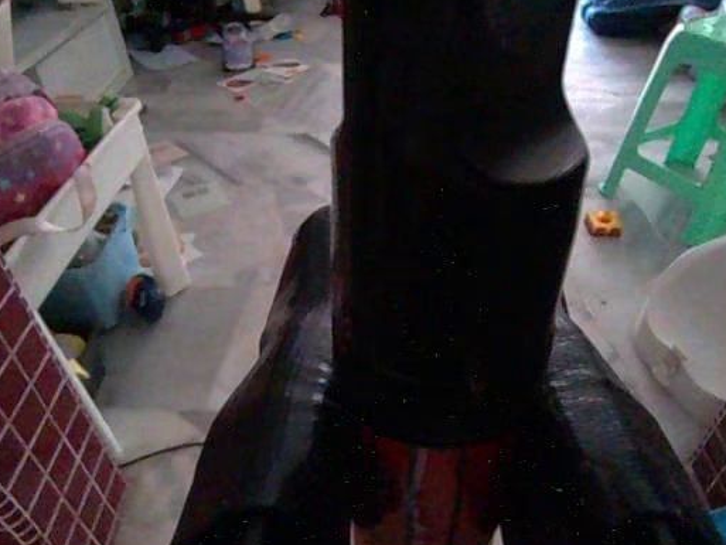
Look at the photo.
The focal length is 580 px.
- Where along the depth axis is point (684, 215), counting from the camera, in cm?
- Its depth is about 130.5 centimeters.
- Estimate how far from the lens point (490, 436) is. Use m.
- It's roughly 0.064 meters from the lens.
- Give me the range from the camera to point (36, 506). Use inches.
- Somewhere near 25.4 inches.
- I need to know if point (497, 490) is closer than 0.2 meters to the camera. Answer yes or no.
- yes
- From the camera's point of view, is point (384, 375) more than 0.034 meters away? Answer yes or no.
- yes
